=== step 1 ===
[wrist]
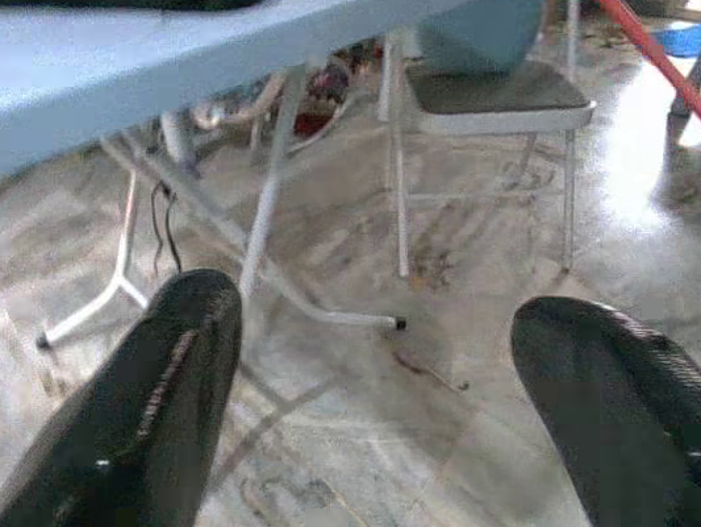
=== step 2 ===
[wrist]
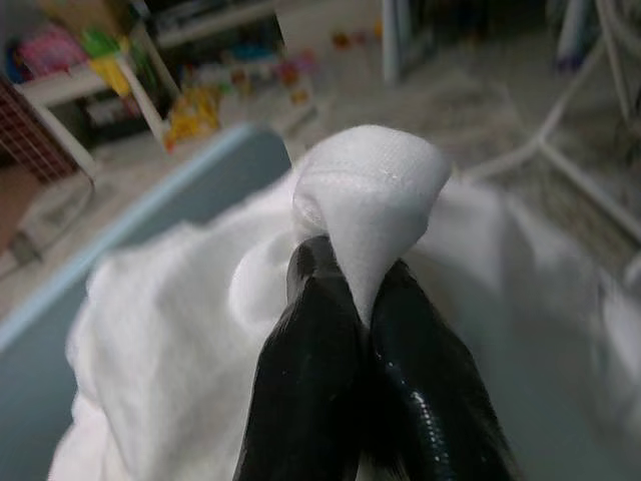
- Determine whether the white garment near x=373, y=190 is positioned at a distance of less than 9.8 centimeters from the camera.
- yes
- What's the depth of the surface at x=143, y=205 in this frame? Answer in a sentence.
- The z-distance from the camera to the surface at x=143, y=205 is 32.7 centimeters.
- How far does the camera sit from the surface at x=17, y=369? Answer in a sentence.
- Measured from the camera, the surface at x=17, y=369 is 26.6 centimeters away.
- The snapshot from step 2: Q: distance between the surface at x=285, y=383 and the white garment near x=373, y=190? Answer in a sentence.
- The straight-line distance between the surface at x=285, y=383 and the white garment near x=373, y=190 is 3.4 centimeters.
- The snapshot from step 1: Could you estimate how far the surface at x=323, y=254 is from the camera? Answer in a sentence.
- The surface at x=323, y=254 lies at roughly 136.5 centimeters from the camera.
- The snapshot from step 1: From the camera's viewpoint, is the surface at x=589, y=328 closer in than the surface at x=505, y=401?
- yes
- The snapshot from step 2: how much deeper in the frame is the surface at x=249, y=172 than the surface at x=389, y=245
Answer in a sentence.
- The surface at x=249, y=172 sits deeper in the scene than the surface at x=389, y=245, by 32.5 centimeters.
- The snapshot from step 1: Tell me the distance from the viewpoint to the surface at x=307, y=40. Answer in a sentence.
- The camera is separated from the surface at x=307, y=40 by 51.0 centimeters.
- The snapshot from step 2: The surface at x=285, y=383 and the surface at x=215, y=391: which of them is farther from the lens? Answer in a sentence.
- Of the surface at x=285, y=383 and the surface at x=215, y=391, the one sitting further away is the surface at x=215, y=391.
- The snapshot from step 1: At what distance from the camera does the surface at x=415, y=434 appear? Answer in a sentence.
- From the lens, the surface at x=415, y=434 is about 96.6 centimeters away.
